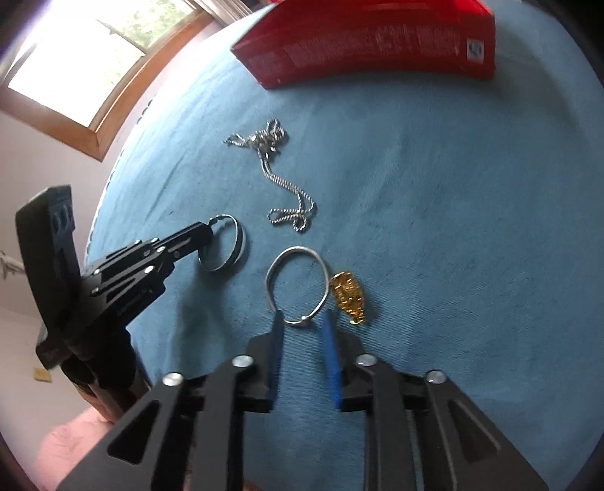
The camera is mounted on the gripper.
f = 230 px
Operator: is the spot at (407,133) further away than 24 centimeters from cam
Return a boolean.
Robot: False
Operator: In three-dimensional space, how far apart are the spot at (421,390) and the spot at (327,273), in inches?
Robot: 3.5 inches.
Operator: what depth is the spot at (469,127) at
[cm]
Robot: 10.8 centimeters.
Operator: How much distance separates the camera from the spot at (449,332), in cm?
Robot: 9.8 centimeters.
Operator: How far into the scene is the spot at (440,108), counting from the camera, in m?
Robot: 0.120 meters.
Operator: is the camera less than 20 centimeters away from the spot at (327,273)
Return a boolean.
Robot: True
